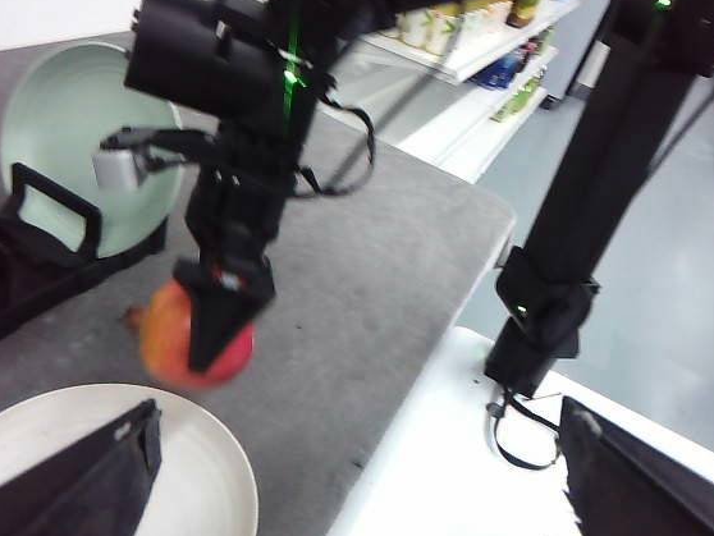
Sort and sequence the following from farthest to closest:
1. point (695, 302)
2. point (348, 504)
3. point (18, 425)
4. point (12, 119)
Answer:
1. point (695, 302)
2. point (12, 119)
3. point (348, 504)
4. point (18, 425)

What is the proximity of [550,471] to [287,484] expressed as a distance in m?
0.248

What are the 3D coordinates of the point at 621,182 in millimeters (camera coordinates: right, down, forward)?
(204, -66, 451)

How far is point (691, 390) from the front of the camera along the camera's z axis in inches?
80.48

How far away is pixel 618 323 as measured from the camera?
2.276 m

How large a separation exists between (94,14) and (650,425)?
1.101 m

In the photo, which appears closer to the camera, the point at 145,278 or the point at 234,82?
the point at 234,82

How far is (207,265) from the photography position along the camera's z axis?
0.364 m

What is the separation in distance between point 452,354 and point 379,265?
0.156 metres

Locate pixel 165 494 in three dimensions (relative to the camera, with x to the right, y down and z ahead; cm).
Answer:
(-13.6, 16.1, 41.4)

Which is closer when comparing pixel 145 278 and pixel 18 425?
pixel 18 425

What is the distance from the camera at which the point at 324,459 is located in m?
0.476

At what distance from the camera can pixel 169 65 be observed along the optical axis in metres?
0.310

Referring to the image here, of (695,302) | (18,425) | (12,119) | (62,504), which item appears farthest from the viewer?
(695,302)

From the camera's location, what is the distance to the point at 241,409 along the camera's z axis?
0.493 metres

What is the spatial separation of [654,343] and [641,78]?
2.106 metres

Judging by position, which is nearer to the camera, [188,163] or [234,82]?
[234,82]

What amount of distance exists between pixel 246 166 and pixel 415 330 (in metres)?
0.348

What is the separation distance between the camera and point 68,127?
58.9 cm

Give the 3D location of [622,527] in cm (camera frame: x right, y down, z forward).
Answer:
(4.4, 4.3, 9.7)

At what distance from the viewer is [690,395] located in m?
2.021

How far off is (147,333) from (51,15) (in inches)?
32.80

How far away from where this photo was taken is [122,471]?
0.102 m
